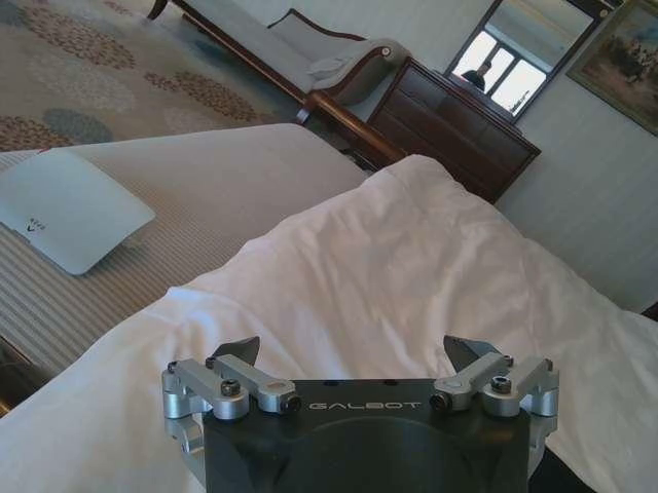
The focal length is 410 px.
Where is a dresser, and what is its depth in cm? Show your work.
Pixel: (426, 115)
Opposite edges: (387, 90), (519, 172)
Size in pixels = √((519 - 387)² + (172 - 90)²) = 155 px
Physical size ≈ 108.5 cm
Distance from the camera = focal length × physical size / size in pixels = 410 × 108.5 / 155 = 287.0 cm
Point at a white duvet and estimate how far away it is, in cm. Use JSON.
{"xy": [353, 290], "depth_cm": 54.9}
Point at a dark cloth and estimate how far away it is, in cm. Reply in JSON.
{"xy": [471, 76], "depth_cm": 305.3}
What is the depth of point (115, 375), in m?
0.281
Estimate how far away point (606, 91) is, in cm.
281.8
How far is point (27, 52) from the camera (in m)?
1.757
